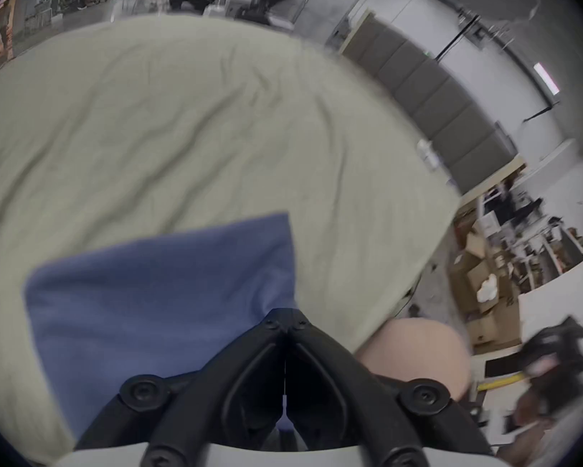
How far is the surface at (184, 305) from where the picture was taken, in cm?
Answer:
14.3
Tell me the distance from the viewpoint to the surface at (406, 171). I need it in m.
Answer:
0.512
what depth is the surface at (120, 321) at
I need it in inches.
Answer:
4.6
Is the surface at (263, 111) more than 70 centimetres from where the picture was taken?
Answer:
No
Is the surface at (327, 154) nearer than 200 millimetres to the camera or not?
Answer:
No
